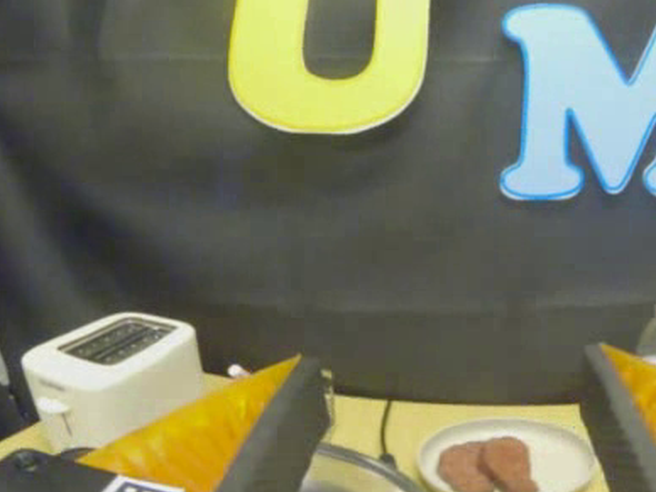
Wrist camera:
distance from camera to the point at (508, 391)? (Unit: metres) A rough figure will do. Close to 0.80 metres.
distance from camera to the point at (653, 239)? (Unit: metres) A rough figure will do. Close to 0.70 metres.
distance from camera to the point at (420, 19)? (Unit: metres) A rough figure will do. Close to 0.71 metres.
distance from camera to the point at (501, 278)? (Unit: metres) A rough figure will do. Close to 0.77 metres.
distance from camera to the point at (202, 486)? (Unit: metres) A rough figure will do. Close to 0.09 metres.
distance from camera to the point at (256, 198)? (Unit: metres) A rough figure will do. Close to 0.81 metres.
